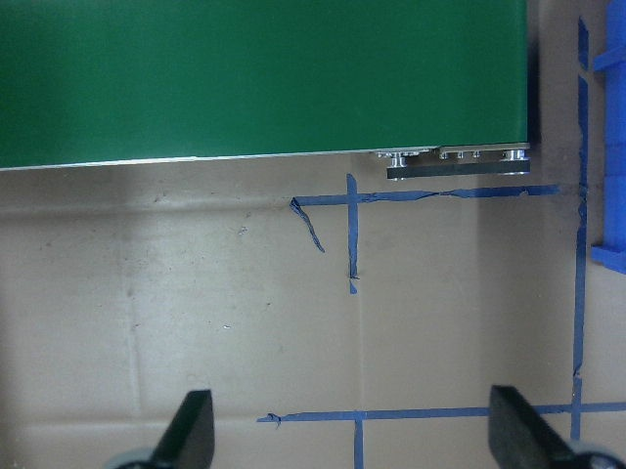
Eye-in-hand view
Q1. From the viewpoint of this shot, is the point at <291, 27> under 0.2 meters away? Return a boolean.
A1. False

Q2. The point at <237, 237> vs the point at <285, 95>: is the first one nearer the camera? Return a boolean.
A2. False

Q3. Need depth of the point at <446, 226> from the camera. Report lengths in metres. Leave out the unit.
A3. 0.478

